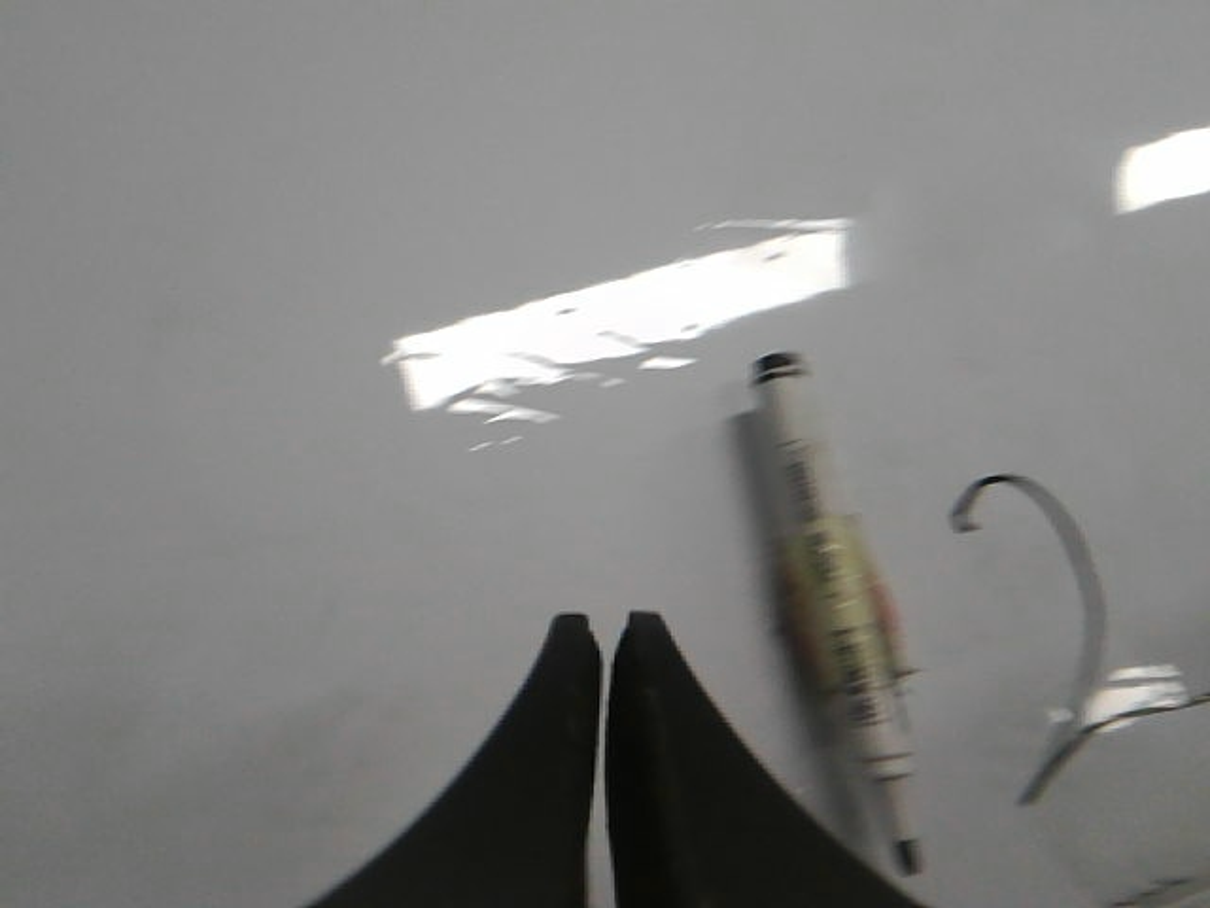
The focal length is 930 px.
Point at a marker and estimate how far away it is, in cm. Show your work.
Position in the image: (842, 613)
Endpoints: (754, 374), (908, 797)
Apparent span = sqrt((908 - 754)^2 + (797 - 374)^2) = 450 px
Actual span ≈ 12.1 cm
Depth = focal length * actual span / apparent span = 930 * 12.1 / 450 = 25.0 cm
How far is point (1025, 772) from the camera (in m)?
0.249
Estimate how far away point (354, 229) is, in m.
0.277
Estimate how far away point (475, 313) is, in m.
0.274
